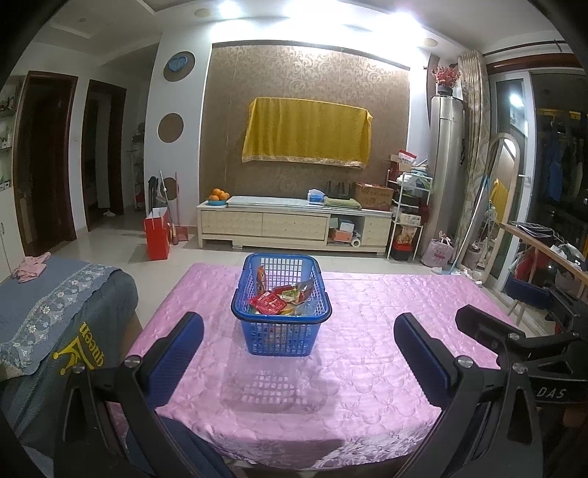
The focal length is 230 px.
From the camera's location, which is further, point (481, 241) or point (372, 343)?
point (481, 241)

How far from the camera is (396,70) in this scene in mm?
1664

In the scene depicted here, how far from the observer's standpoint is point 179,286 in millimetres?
617

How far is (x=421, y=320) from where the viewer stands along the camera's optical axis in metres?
0.553

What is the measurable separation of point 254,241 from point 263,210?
286mm

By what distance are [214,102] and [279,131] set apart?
2.416ft

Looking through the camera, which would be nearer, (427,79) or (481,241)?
(427,79)

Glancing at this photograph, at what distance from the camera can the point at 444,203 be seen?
1.802m

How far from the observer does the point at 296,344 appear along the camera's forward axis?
0.406 metres

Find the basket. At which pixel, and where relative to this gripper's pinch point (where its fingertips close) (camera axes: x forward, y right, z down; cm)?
(280, 305), offset (35.9, -3.6, 9.7)

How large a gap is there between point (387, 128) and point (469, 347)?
2.128 metres

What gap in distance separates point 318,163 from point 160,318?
184.8cm

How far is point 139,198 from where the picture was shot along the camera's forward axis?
2804 mm

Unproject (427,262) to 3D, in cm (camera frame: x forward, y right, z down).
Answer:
(190.2, 125.3, 15.4)

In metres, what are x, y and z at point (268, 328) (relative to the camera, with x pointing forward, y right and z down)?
(0.378, -0.051, 0.145)

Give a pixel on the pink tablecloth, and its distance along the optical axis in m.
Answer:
(367, 368), 0.404 m

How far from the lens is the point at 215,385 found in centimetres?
33.5

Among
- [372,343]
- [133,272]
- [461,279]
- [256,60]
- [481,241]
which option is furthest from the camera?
[481,241]

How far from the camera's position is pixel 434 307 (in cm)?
60.8
